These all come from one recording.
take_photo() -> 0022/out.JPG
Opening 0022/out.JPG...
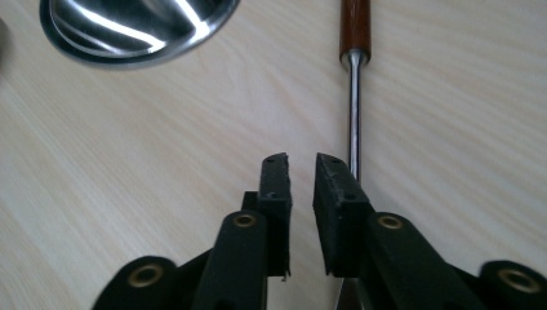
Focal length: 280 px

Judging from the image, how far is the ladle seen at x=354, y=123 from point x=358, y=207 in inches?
Somewhere around 3.2 inches.
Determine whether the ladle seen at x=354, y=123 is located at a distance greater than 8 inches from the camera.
no
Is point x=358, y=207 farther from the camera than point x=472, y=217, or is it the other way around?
I think point x=472, y=217.
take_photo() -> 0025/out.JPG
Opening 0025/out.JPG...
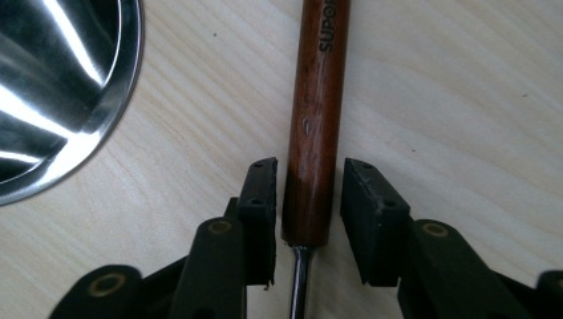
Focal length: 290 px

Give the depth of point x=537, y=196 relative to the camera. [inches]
Maybe 4.5 inches.
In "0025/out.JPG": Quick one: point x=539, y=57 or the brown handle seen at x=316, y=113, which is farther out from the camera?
Looks like point x=539, y=57.
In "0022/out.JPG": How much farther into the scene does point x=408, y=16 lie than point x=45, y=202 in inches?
I'd say 1.1 inches.
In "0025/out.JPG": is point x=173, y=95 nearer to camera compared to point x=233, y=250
no
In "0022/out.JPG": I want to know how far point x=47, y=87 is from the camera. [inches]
About 7.0 inches from the camera.
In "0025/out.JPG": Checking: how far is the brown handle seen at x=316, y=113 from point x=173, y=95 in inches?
Close to 2.7 inches.
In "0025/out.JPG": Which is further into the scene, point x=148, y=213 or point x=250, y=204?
The farther one is point x=148, y=213.
